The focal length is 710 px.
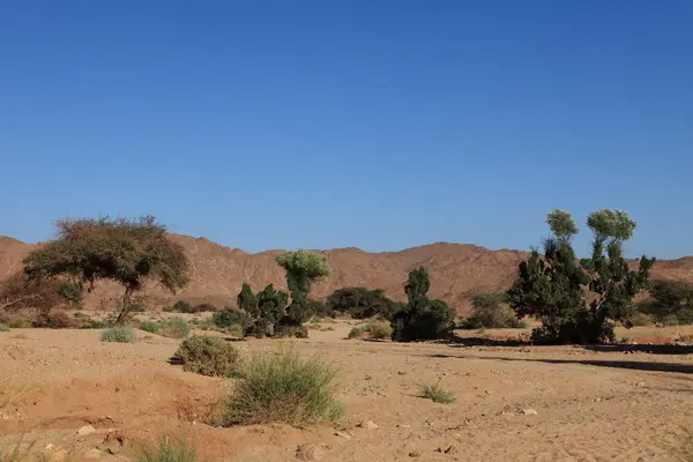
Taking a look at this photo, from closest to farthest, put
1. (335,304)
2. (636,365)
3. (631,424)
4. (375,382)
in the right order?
(631,424), (375,382), (636,365), (335,304)

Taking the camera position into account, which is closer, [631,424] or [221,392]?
[631,424]

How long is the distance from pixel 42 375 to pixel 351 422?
6.52 metres

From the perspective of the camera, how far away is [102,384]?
13.4m

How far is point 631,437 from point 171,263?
26158 mm

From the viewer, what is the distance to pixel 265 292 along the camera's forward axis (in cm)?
3453

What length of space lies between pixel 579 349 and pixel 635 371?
882 centimetres

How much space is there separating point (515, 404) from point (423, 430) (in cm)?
374

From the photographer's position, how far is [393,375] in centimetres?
1723

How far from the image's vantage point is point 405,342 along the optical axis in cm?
3497

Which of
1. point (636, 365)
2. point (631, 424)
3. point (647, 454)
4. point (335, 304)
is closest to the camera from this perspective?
point (647, 454)

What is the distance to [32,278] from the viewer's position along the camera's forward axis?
32.4 metres

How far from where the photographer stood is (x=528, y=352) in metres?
27.3

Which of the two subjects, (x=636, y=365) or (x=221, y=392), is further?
(x=636, y=365)

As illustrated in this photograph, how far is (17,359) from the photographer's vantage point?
15461 mm

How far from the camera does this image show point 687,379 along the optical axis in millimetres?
17797

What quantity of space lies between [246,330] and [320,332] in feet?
32.4

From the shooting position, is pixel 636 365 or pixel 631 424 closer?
pixel 631 424

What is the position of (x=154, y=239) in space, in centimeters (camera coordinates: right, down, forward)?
(-891, 40, 3300)

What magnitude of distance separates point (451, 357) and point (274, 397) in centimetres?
1525

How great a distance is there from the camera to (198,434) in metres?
8.29

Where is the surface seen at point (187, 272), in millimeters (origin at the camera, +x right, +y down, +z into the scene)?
(-7758, 2003, 34781)

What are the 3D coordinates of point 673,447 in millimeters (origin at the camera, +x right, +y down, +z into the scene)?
(4261, 2818, 9266)
